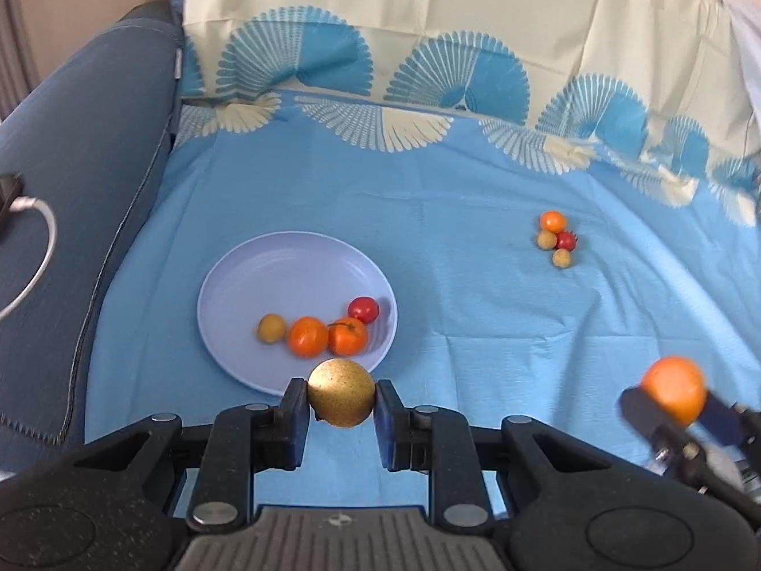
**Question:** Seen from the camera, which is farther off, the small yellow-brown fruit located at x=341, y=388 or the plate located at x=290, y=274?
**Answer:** the plate

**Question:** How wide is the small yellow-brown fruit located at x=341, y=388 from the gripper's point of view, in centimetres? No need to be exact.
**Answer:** 2 cm

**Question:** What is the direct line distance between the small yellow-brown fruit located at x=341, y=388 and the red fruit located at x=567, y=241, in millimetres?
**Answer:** 506 mm

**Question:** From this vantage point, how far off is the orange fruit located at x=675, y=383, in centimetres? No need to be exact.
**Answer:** 15 cm

